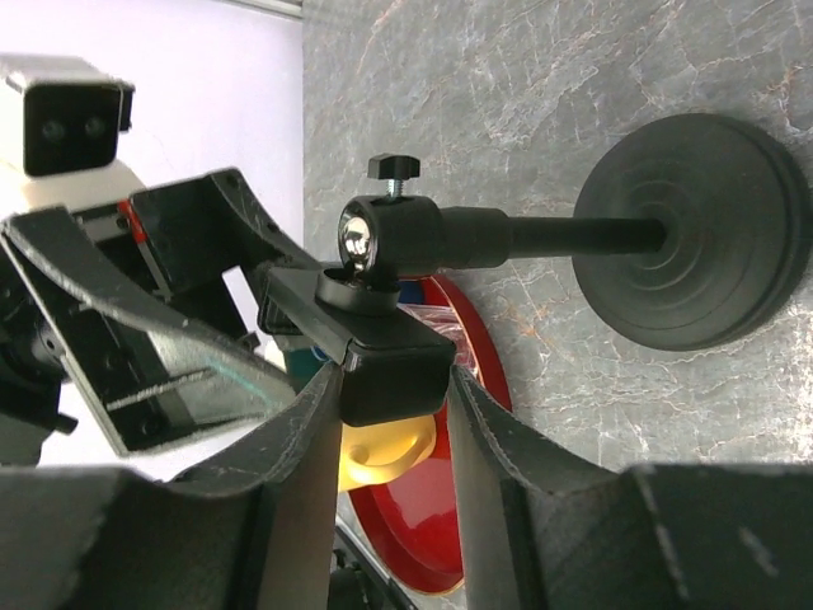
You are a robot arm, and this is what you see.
Only counting the approach direction, the yellow handle is forward of the fingertip plane by 58 millimetres.
To be in line with the red tray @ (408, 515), the fingertips should slide 7 millimetres to the right.
The yellow mug @ (379, 451) is located 258 millimetres from the end effector's fingertips.
The lateral move that lines the hand up with the yellow handle is 27 millimetres to the left.
The depth at the red tray is 492 millimetres.
